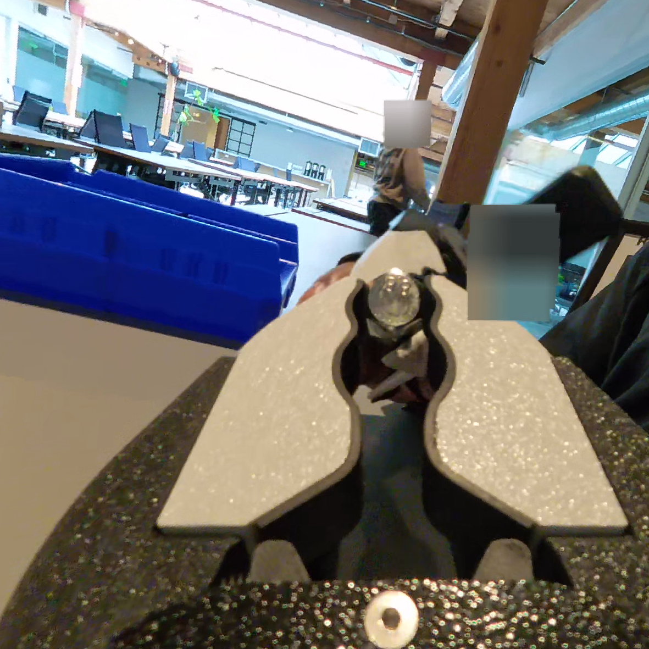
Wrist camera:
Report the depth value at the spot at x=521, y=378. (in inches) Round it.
3
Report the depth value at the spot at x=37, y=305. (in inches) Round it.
17
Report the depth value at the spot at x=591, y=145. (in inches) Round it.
174
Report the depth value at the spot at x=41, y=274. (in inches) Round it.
17
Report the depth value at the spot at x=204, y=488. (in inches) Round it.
3
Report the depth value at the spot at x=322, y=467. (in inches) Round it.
3
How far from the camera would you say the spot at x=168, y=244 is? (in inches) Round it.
16
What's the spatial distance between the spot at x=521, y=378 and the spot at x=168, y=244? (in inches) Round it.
15
